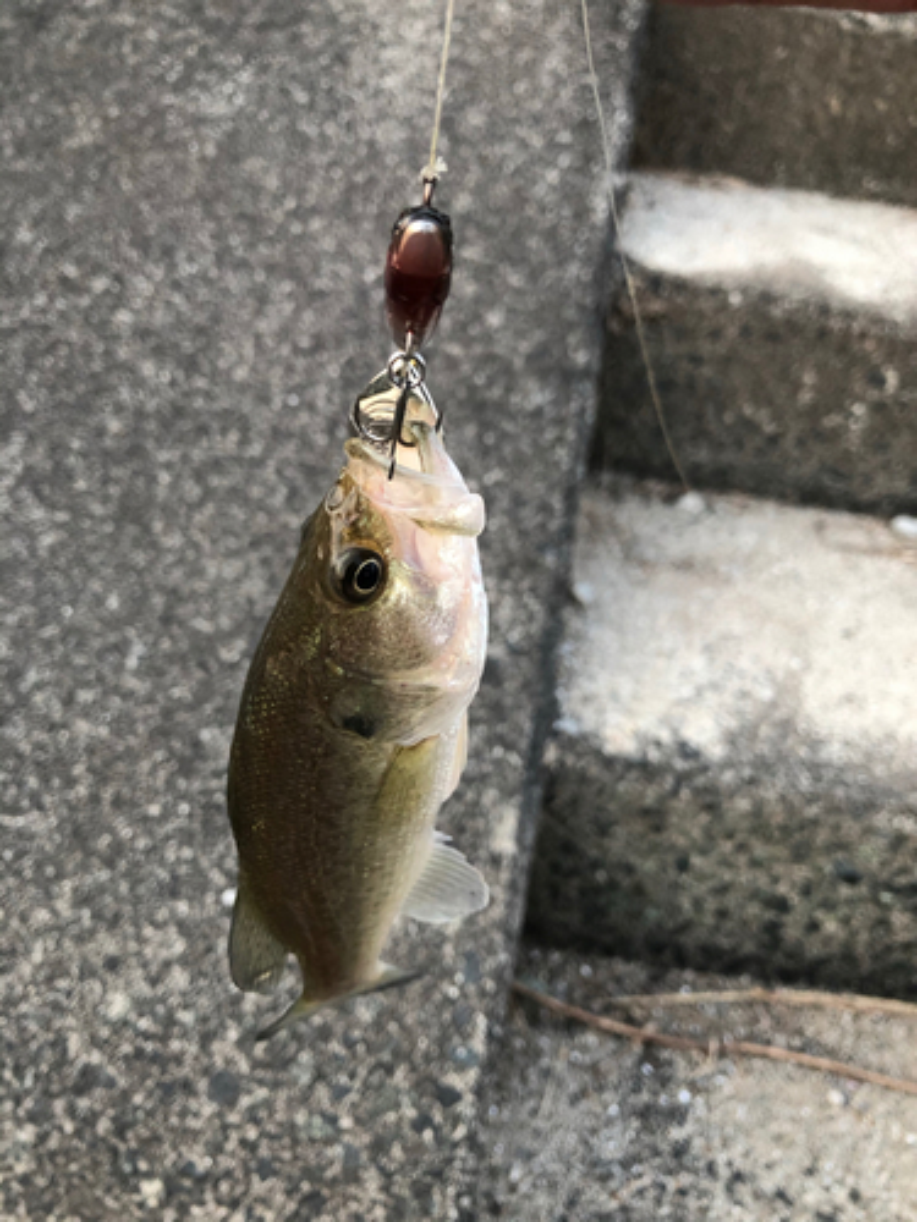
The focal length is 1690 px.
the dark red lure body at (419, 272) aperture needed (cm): 1.2
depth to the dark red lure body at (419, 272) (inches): 12.7
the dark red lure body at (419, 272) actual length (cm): 2.8
